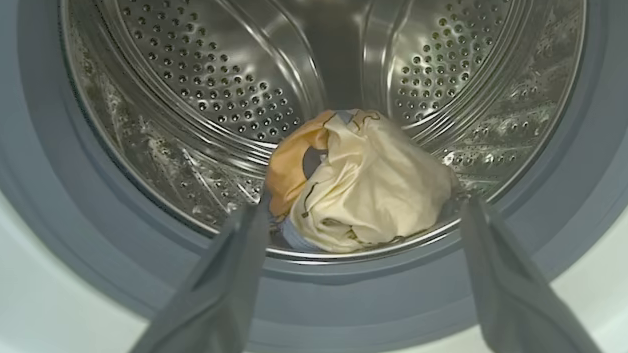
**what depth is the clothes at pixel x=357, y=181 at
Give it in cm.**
approx. 34.8 cm

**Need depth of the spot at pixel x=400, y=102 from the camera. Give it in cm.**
approx. 57.9 cm

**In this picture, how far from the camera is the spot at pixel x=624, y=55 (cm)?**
approx. 22.0 cm

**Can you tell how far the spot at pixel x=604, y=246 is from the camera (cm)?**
approx. 27.3 cm

